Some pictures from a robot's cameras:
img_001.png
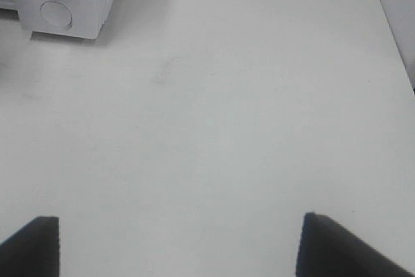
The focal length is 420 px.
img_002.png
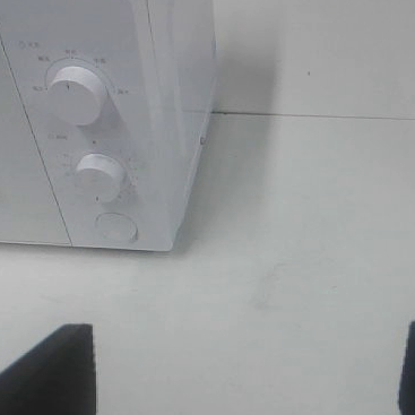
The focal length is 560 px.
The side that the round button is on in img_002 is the left.
